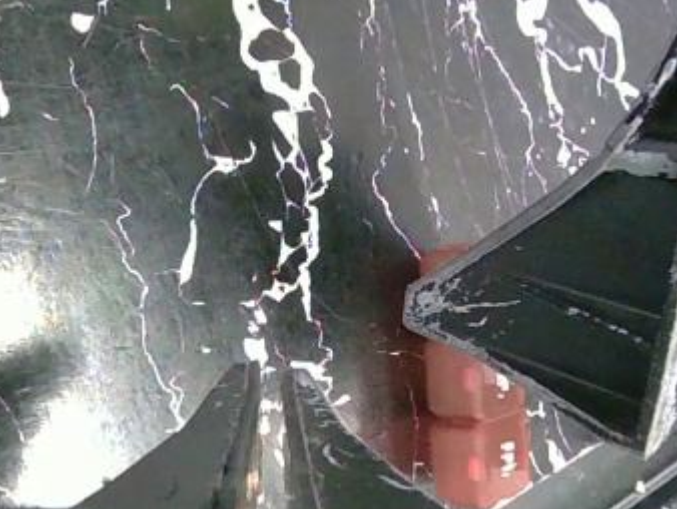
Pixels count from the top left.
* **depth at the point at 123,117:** 221 millimeters.
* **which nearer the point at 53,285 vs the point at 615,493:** The point at 53,285.
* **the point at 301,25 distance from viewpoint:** 259 millimeters.
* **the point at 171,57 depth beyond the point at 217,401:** 112 millimeters.
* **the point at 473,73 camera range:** 304 millimeters.
